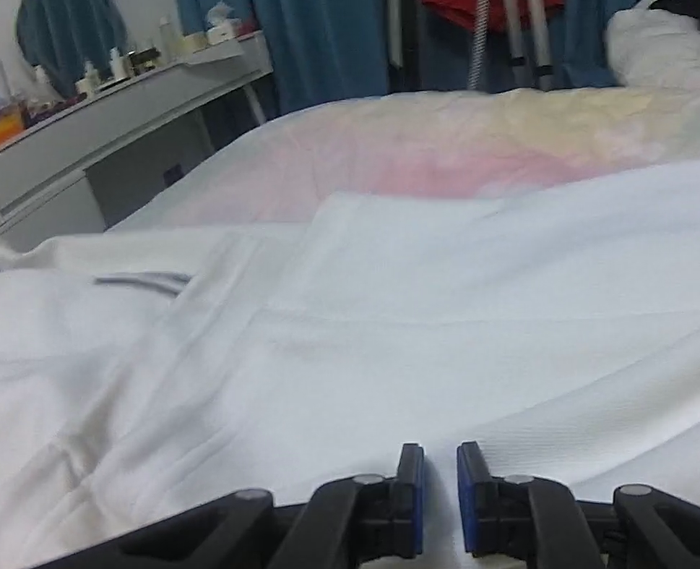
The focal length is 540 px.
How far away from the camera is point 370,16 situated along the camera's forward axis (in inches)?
63.75

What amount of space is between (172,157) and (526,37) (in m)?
1.323

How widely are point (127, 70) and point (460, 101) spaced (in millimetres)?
1352

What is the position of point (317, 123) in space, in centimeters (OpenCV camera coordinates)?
(-4.1, -18.6, 60.5)

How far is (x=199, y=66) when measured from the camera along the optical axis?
1508mm

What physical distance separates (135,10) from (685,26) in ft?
5.626

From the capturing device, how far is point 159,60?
1.608 m

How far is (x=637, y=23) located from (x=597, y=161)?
0.946 metres

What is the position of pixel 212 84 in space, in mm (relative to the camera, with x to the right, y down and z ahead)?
(-444, -620, 1566)

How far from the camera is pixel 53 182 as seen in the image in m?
1.150

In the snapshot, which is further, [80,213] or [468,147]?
[80,213]

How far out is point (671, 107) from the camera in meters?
0.450

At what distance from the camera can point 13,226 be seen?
41.81 inches

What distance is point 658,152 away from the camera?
0.393 metres

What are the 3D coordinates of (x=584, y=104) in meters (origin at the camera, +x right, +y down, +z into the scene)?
(0.238, -0.195, 0.506)

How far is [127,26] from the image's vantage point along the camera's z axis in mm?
1620

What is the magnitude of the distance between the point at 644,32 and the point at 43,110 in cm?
152.1

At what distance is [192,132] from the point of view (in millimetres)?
2019

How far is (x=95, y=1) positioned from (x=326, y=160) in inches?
58.94
